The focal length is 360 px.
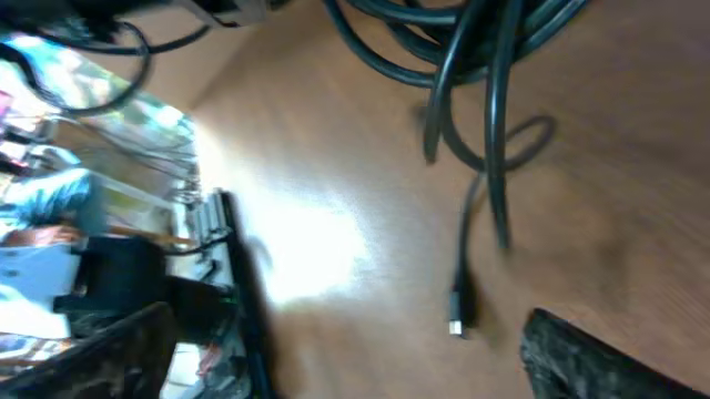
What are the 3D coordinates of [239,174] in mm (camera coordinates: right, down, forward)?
(-172, -36, 549)

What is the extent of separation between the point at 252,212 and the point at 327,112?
16.8 cm

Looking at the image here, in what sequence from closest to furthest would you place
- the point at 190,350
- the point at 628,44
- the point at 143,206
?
the point at 628,44 < the point at 190,350 < the point at 143,206

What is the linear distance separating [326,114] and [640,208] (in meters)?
0.348

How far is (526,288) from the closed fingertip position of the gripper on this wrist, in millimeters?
197

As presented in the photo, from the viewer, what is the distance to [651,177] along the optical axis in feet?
0.751

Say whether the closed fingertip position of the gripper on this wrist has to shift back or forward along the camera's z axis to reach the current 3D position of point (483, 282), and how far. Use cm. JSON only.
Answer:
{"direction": "forward", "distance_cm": 17.3}

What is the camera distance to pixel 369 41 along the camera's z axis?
0.477m

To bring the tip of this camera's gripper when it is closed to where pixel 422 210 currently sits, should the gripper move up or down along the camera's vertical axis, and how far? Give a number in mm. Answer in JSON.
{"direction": "up", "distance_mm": 24}

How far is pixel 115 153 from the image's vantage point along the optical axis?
2299mm

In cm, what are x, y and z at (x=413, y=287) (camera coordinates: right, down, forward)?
(5.1, 7.5, 30.0)

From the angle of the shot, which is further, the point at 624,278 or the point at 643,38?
the point at 643,38

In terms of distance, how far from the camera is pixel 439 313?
27.8 cm

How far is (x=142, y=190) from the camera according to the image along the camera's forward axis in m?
2.413

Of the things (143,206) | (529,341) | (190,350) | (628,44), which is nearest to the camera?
(529,341)

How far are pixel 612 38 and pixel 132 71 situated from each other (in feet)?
2.605

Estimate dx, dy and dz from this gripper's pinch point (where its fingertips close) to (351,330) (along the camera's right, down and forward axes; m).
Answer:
(-0.001, 0.083, 0.225)

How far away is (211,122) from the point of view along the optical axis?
0.693 metres

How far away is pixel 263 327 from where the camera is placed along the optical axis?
0.388 m

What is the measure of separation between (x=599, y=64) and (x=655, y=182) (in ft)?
0.352

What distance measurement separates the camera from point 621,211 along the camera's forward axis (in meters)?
0.232

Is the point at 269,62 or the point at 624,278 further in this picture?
the point at 269,62

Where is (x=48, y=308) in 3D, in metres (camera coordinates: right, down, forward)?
(-0.219, 0.080, 0.257)

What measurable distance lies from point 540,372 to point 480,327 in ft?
0.594

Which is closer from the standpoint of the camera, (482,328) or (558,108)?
(482,328)

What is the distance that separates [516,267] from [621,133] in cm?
11.9

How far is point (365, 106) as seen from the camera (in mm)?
431
